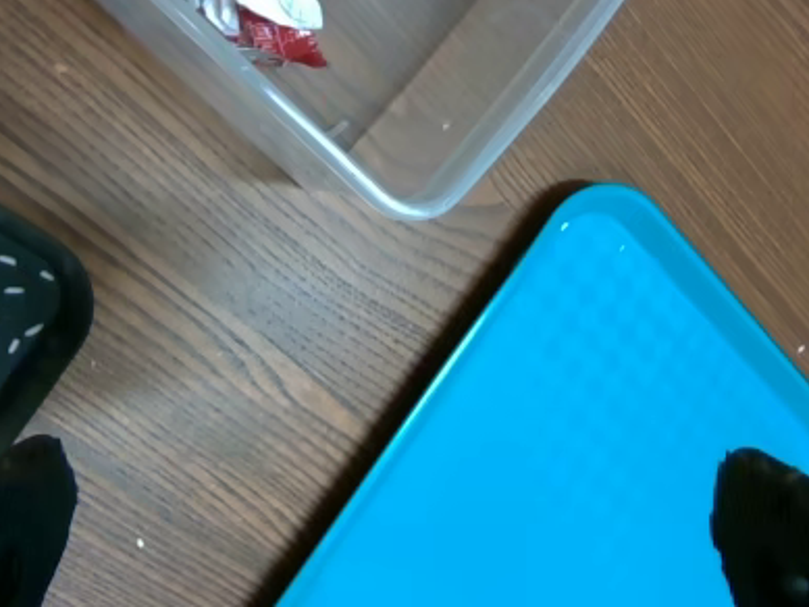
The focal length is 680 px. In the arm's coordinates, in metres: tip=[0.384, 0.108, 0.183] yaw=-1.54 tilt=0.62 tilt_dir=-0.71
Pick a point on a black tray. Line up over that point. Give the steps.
Black tray: pixel (53, 304)
Going straight down, the gripper lands at: (181, 314)
Gap right in the image: about -0.045 m
Gap up in the image: about 0.006 m
Image right, in the arm's axes = (cos(yaw), sin(yaw)) = (cos(-1.54), sin(-1.54)) = (0.031, -1.000)
Image up, in the arm's axes = (-sin(yaw), cos(yaw)) = (1.000, 0.031)
Move = gap right * image right + gap up * image up = -0.045 * (0.031, -1.000) + 0.006 * (1.000, 0.031) = (0.005, 0.045) m
New position = tip + move = (0.384, 0.108) + (0.005, 0.045) = (0.389, 0.153) m
Distance to move = sqrt(0.005^2 + 0.045^2) = 0.045 m
Lined up to begin with (within 0.02 m)? 0.045 >= 0.02, so no
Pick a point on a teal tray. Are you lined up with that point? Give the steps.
Teal tray: pixel (529, 502)
Going straight down, the gripper lands at: (181, 314)
Gap right in the image: about 0.169 m
Gap up in the image: about -0.102 m
Image right, in the arm's axes = (cos(yaw), sin(yaw)) = (cos(-1.54), sin(-1.54)) = (0.031, -1.000)
Image up, in the arm's axes = (-sin(yaw), cos(yaw)) = (1.000, 0.031)
Move = gap right * image right + gap up * image up = 0.169 * (0.031, -1.000) + (-0.102) * (1.000, 0.031) = (-0.097, -0.172) m
New position = tip + move = (0.384, 0.108) + (-0.097, -0.172) = (0.287, -0.064) m
Distance to move = sqrt((-0.097)^2 + (-0.172)^2) = 0.197 m
Lined up (within 0.02 m)? 0.197 >= 0.02, so no
